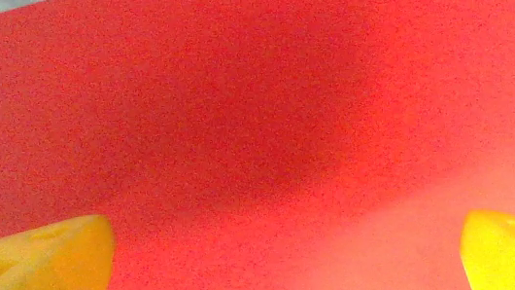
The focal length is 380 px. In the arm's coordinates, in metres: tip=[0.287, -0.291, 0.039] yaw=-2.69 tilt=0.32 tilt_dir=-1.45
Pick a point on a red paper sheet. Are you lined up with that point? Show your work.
Red paper sheet: at (286, 113)
Going straight down, the gripper lands at: (276, 196)
Offset right in the image ≈ 0.003 m
Offset up in the image ≈ 0.025 m
Image right, in the arm's axes = (cos(yaw), sin(yaw)) = (cos(-2.69), sin(-2.69)) = (-0.900, -0.436)
Image up, in the arm's axes = (-sin(yaw), cos(yaw)) = (0.436, -0.900)
Move = offset right · image right + offset up · image up = 0.003 · (-0.900, -0.436) + 0.025 · (0.436, -0.900) = (0.008, -0.024) m
Target = tip + move = (0.287, -0.291) + (0.008, -0.024) = (0.295, -0.315) m
Distance to move = √(0.008² + (-0.024)²) = 0.025 m
Lined up (within 0.02 m)? 0.025 ≥ 0.02, so no
